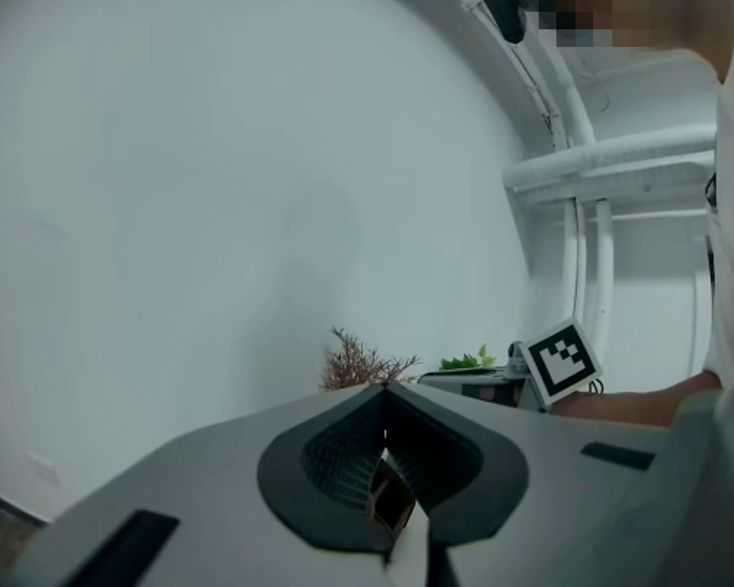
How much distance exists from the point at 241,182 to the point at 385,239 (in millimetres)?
419

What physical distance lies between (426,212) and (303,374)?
65.6cm

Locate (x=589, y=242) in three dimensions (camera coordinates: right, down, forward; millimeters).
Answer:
(1266, -274, 900)

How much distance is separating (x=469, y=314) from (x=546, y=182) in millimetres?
921

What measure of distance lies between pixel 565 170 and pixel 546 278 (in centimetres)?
72.3

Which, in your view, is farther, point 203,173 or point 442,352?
point 442,352

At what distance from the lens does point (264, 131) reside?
45.5 centimetres

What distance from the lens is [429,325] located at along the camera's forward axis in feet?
2.551

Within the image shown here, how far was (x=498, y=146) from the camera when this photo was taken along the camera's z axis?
1037 mm

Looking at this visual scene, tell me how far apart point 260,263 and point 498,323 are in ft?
3.672

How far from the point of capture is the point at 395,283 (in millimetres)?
688

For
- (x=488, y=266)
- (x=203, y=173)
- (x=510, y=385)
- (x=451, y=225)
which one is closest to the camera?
(x=510, y=385)

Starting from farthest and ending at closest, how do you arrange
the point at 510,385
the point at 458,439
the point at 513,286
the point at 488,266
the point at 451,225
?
the point at 513,286, the point at 488,266, the point at 451,225, the point at 510,385, the point at 458,439

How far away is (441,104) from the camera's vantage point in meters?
0.771

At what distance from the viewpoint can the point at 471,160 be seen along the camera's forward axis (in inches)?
35.04

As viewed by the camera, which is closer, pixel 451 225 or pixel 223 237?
pixel 223 237

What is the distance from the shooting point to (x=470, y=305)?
2.974 ft

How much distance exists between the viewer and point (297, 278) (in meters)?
0.533

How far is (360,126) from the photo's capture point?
58.6 cm

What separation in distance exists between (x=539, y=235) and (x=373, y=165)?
1.394 metres

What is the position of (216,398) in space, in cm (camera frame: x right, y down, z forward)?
(-35.2, 24.7, 44.7)

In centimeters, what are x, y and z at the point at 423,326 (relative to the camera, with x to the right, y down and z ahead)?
(19.7, 11.8, 76.0)

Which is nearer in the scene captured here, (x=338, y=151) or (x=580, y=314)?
(x=338, y=151)
